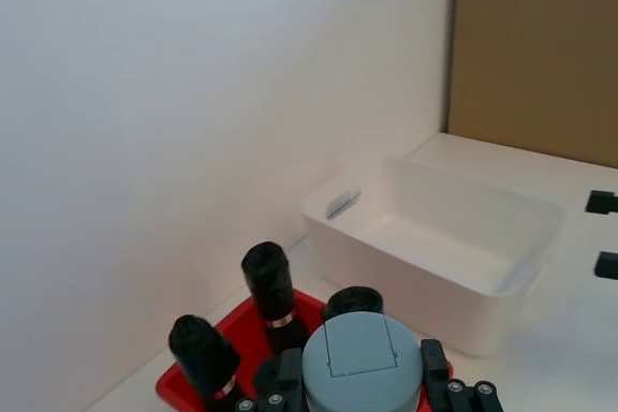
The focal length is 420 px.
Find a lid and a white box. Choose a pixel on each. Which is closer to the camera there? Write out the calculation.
Lid: at (361, 357), depth ≈ 17.5 cm
White box: at (454, 250), depth ≈ 63.2 cm
Compare the depths: 17.5 < 63.2
Closer to the camera: lid
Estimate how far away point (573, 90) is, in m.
0.78
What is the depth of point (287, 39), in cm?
54.5
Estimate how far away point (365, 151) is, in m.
0.77
